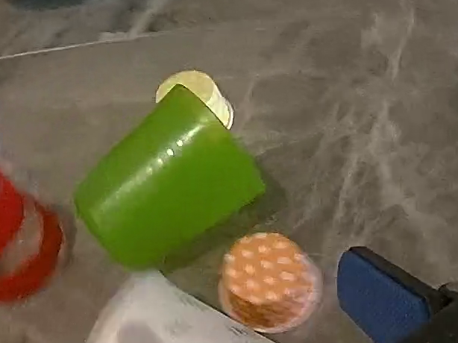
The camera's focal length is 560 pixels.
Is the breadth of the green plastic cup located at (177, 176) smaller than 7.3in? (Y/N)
Y
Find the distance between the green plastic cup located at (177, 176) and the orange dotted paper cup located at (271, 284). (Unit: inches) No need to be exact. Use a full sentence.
A straight line from the green plastic cup located at (177, 176) to the orange dotted paper cup located at (271, 284) would be 3in long.
